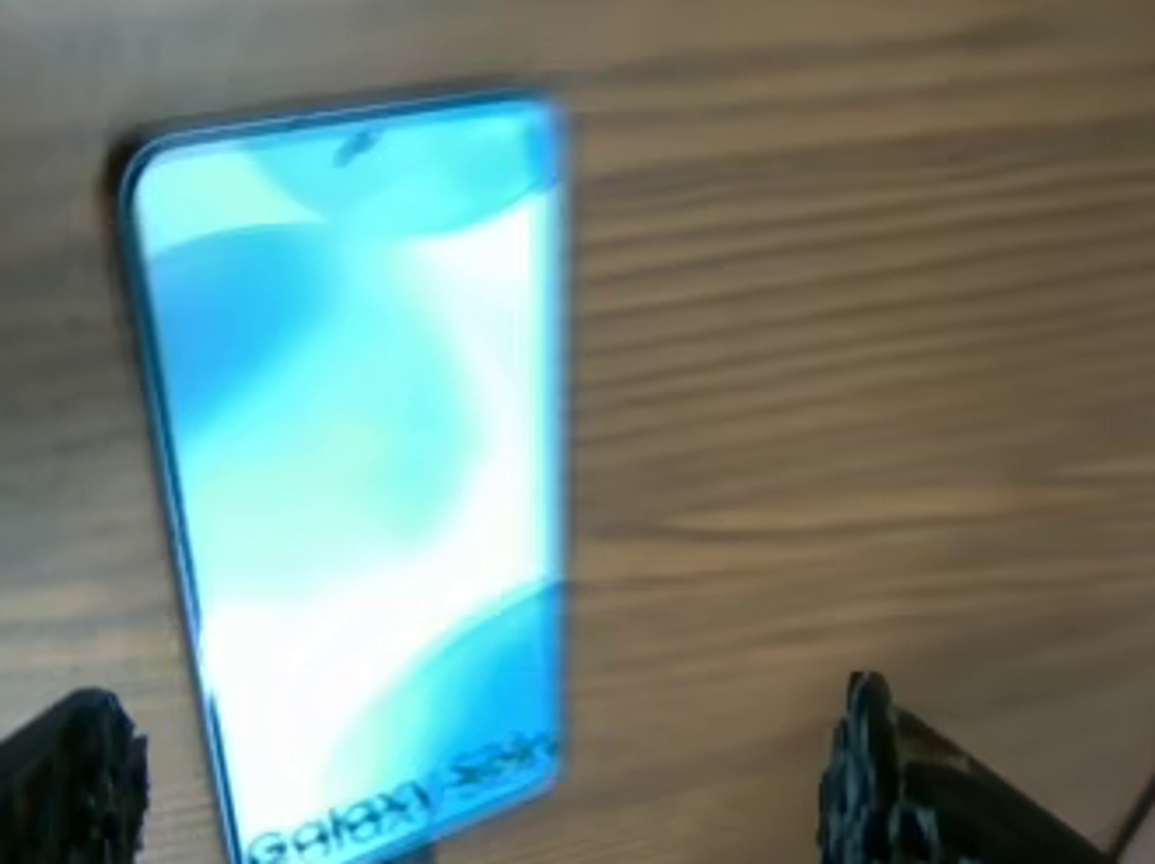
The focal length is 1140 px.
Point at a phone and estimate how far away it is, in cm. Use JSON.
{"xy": [341, 239], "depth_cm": 18.8}
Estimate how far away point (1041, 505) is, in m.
0.334
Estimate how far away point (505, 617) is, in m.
0.234
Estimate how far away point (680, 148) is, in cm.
22.5
